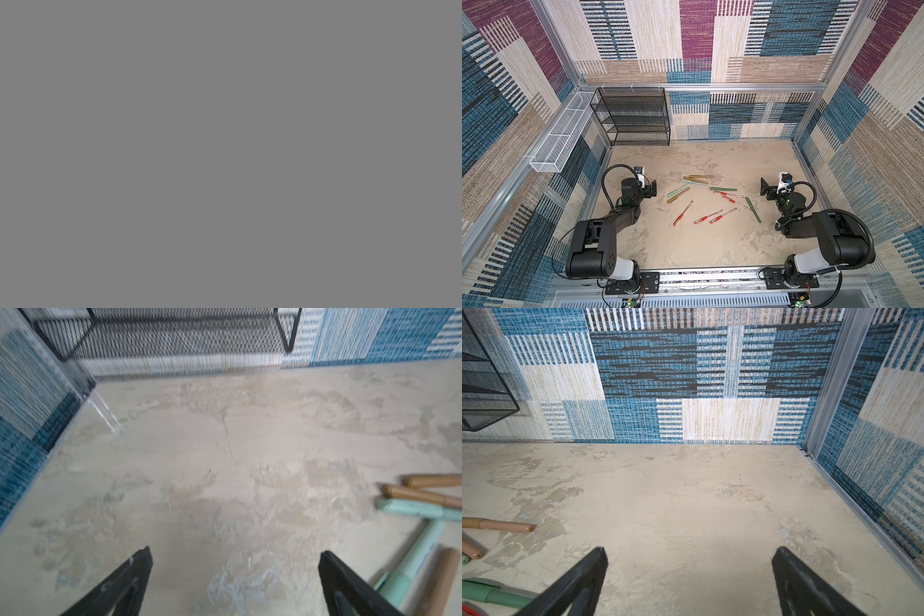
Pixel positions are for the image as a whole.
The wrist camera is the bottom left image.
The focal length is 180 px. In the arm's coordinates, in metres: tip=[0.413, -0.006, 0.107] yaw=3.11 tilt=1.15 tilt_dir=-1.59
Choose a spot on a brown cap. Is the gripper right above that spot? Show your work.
Brown cap: pixel (412, 492)
Where the gripper would land: (236, 583)
Offset right in the picture: about 0.200 m
Offset up in the picture: about 0.075 m
Picture right, in the arm's axes = (cos(yaw), sin(yaw)) = (cos(3.11), sin(3.11)) = (-1.000, 0.032)
Picture up, in the arm's axes = (-sin(yaw), cos(yaw)) = (-0.032, -1.000)
Move = offset right * picture right + offset up * picture up = 0.200 * (-1.000, 0.032) + 0.075 * (-0.032, -1.000) = (-0.202, -0.069) m
New position = tip + move = (0.413, -0.006) + (-0.202, -0.069) = (0.211, -0.075) m
Distance to move = sqrt((-0.202)^2 + (-0.069)^2) = 0.213 m
Lined up (within 0.02 m)? 0.213 >= 0.02, so no
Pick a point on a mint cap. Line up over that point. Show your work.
Mint cap: pixel (409, 507)
Where the gripper would land: (236, 583)
Offset right in the picture: about 0.185 m
Offset up in the picture: about 0.059 m
Picture right, in the arm's axes = (cos(yaw), sin(yaw)) = (cos(3.11), sin(3.11)) = (-1.000, 0.032)
Picture up, in the arm's axes = (-sin(yaw), cos(yaw)) = (-0.032, -1.000)
Move = offset right * picture right + offset up * picture up = 0.185 * (-1.000, 0.032) + 0.059 * (-0.032, -1.000) = (-0.187, -0.053) m
New position = tip + move = (0.413, -0.006) + (-0.187, -0.053) = (0.226, -0.059) m
Distance to move = sqrt((-0.187)^2 + (-0.053)^2) = 0.194 m
Lined up to begin with (within 0.02 m)? 0.194 >= 0.02, so no
